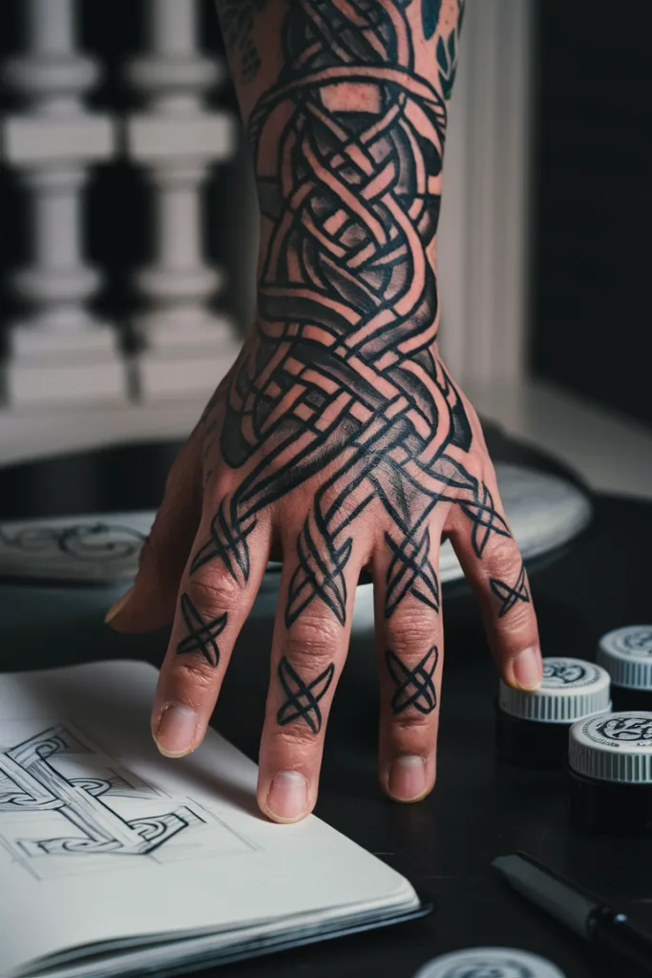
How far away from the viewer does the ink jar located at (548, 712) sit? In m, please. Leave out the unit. 0.679
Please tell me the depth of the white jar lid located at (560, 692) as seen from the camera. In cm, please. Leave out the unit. 68.1
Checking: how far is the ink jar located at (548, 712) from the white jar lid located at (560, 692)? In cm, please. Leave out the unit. 0.7
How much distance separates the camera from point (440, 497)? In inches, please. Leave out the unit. 27.0
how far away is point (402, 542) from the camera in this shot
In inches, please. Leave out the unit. 26.6
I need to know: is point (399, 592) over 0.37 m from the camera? Yes.
